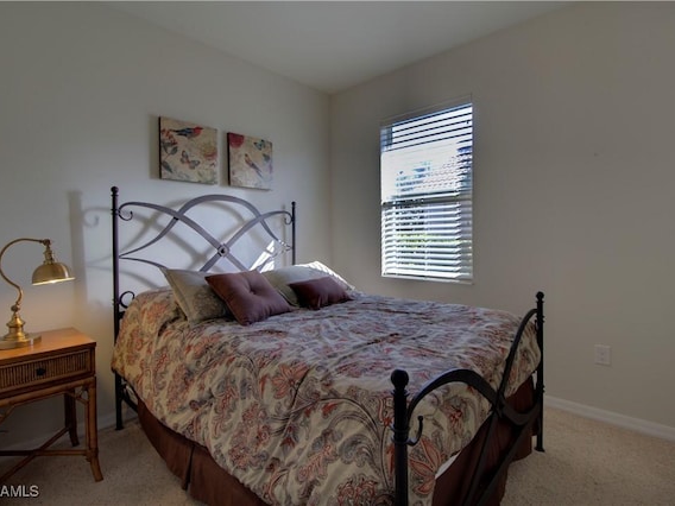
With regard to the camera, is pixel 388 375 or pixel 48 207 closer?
pixel 388 375

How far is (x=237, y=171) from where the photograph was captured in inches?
124

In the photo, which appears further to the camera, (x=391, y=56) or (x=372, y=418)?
(x=391, y=56)

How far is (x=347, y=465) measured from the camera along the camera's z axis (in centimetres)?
105

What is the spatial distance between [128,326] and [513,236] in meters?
2.63

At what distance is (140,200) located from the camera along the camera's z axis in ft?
8.65

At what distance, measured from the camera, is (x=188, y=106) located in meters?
2.87

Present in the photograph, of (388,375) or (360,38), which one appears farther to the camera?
(360,38)

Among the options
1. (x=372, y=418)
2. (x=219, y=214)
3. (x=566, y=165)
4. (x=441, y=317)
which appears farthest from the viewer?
(x=219, y=214)

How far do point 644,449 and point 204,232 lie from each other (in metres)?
3.08

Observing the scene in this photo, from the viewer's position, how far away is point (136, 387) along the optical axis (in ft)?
7.00

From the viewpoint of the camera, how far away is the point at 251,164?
3.24 m

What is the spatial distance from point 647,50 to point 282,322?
2626 mm

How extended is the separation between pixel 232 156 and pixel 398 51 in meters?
1.57

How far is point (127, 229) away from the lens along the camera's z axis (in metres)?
2.57

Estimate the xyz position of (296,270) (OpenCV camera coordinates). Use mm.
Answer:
(-299, 126, 2854)

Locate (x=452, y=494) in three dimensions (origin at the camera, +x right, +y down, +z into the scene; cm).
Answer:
(38, 80, 129)

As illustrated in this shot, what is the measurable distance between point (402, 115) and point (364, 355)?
256 cm

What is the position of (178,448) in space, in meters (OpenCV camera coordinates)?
(-0.74, 0.91, 1.82)

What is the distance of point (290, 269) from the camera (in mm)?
2854

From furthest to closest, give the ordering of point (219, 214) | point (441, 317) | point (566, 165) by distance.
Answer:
point (219, 214)
point (566, 165)
point (441, 317)

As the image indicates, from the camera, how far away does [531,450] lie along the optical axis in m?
2.13

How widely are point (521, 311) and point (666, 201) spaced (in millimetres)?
1077
